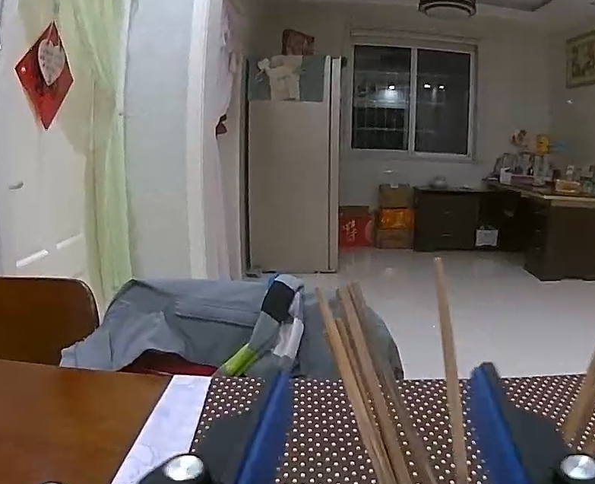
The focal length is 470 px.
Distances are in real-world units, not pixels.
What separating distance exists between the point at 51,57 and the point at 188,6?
0.750 metres

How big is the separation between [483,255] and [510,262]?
1.105 ft

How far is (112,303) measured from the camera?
0.731m

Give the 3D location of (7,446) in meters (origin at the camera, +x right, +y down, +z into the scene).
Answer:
(-0.340, 0.220, 0.419)

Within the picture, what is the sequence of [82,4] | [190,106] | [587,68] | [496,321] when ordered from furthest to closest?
[587,68], [496,321], [190,106], [82,4]

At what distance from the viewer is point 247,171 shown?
3.653m

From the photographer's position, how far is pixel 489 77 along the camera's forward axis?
14.416 feet

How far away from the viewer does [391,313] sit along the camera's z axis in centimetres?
281.2

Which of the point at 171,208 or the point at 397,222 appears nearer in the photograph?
the point at 171,208

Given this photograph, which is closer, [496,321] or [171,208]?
[171,208]

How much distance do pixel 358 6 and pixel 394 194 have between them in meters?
2.014

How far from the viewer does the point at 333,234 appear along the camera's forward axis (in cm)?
368.9

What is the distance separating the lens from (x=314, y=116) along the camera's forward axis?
3.533m

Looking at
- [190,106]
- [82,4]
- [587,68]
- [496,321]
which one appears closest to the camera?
[82,4]

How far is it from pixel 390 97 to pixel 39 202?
3813 mm

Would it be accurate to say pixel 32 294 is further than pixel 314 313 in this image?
Yes

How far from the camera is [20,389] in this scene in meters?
0.548

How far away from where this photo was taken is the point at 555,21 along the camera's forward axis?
3.800 meters

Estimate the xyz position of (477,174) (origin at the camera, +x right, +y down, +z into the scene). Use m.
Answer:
(1.872, -0.723, 4.606)

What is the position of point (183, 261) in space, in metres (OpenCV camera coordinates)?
(-0.561, 0.091, 2.242)

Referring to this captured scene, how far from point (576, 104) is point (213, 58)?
3.442 meters

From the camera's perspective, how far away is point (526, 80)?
4.318 m

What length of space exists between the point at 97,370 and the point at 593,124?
14.025 ft
